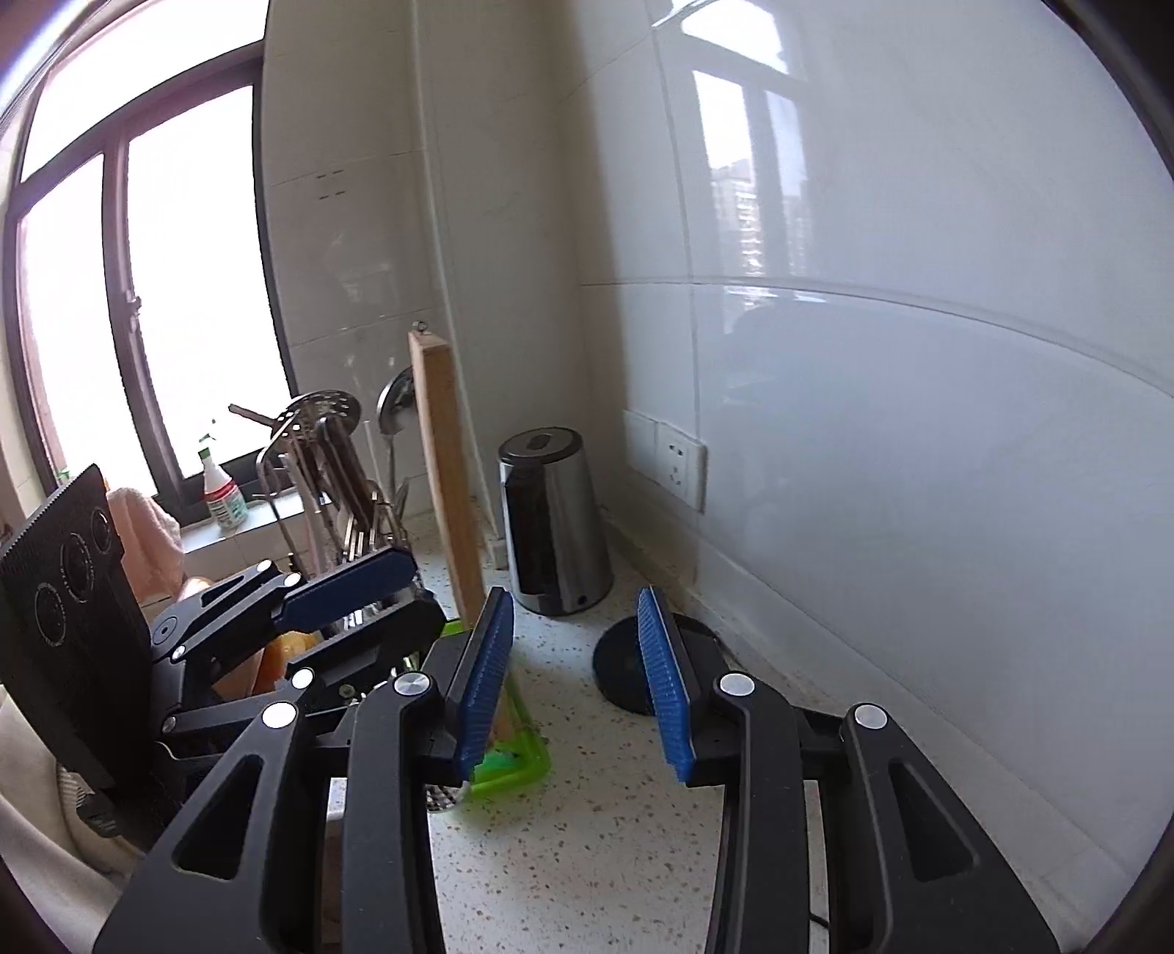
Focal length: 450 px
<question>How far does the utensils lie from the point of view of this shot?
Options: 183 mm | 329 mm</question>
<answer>329 mm</answer>
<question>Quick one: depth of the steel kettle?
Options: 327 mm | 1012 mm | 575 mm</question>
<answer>575 mm</answer>
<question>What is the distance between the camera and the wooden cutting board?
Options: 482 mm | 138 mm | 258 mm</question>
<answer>258 mm</answer>
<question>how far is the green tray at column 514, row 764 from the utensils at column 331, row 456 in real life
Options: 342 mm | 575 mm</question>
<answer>342 mm</answer>
